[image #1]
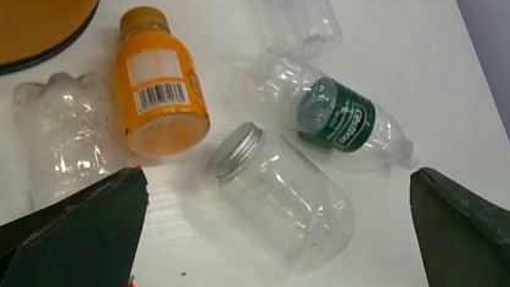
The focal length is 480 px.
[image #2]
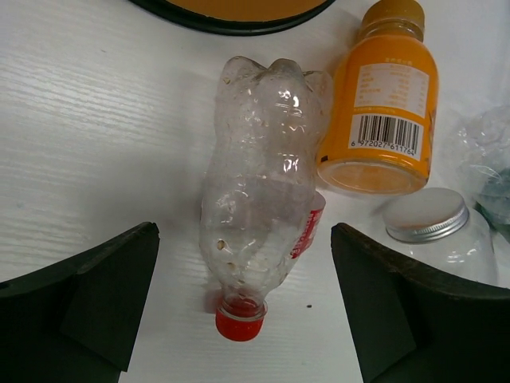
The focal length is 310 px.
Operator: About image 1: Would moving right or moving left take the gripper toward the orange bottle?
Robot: Left
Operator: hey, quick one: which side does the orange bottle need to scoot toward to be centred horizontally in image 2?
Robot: Left
